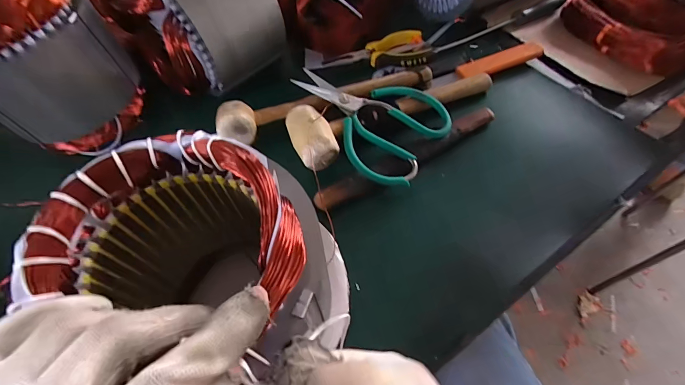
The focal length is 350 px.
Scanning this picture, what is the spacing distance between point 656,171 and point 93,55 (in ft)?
2.097

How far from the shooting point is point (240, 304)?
0.470 feet

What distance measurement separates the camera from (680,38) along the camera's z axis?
1.531ft

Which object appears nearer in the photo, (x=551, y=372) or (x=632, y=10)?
(x=632, y=10)

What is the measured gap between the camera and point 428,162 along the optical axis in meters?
0.394

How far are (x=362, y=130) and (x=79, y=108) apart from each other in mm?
331

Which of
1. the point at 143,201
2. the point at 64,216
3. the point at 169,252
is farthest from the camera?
the point at 169,252

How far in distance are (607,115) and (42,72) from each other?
0.627 m

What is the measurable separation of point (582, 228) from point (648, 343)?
0.978m

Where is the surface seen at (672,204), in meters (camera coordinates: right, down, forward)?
(1.276, 0.046, 1.361)

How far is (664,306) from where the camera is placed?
42.74 inches

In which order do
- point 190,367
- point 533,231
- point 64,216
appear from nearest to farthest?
point 190,367, point 64,216, point 533,231

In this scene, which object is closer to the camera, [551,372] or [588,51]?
[588,51]

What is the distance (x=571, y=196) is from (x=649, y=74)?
26.8 centimetres

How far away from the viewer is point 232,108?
1.303 ft

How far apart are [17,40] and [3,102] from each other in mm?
73

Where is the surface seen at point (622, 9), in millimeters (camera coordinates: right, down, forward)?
(410, -268, 515)

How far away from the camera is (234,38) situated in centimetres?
40.0

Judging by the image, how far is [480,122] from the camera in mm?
407

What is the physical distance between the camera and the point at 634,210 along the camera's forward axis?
4.109 ft

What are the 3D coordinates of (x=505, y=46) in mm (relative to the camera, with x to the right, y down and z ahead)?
(232, -208, 501)

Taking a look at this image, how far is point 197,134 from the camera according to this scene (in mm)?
207
